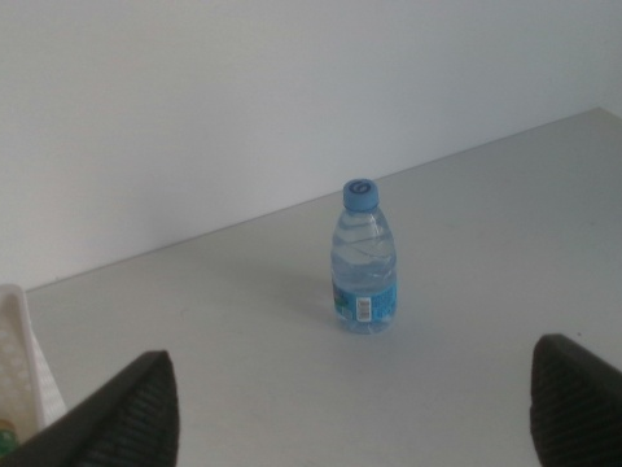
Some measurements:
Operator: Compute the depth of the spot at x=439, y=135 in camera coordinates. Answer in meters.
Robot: It's 0.817 meters away.
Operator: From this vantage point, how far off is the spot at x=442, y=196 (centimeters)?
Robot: It's 79.1 centimeters away.
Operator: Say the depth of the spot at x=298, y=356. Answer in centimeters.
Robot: Close to 58.8 centimeters.
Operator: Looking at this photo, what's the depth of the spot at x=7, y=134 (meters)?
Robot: Maybe 0.585 meters.
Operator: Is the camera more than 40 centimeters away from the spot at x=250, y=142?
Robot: yes
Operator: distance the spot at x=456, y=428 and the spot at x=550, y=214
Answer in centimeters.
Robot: I'd say 34.8 centimeters.
